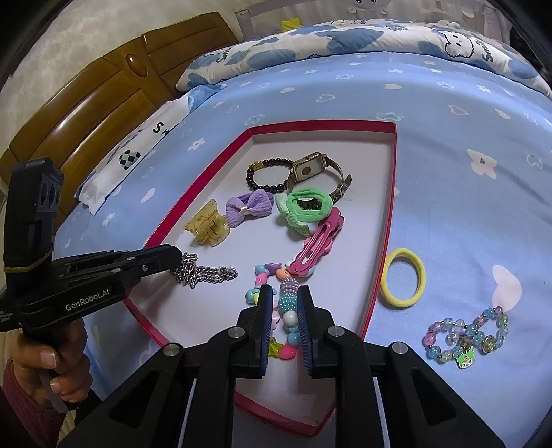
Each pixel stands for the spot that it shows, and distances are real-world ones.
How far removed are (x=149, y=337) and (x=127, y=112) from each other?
1.086 m

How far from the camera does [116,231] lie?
0.303 metres

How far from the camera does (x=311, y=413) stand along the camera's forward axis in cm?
9.0

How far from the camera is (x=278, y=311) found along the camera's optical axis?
0.135 metres

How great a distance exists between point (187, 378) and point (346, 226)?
5.77 inches

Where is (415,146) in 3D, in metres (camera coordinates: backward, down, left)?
(-0.189, -0.102, -0.154)

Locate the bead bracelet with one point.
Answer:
(288, 307)

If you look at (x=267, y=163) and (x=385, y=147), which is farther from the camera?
(x=267, y=163)

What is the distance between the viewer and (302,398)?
3.84 inches

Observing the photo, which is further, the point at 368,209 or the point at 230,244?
the point at 230,244

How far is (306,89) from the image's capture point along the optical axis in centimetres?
38.7

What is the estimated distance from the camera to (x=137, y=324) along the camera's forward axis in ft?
0.542

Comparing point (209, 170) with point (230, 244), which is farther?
point (209, 170)

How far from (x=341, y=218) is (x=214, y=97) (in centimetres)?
76.4

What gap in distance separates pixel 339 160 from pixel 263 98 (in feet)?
1.135

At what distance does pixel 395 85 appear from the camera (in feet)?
0.960

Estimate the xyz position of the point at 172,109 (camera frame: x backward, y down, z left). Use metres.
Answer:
(-0.603, -0.467, 0.392)

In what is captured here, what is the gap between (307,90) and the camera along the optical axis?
14.88 inches
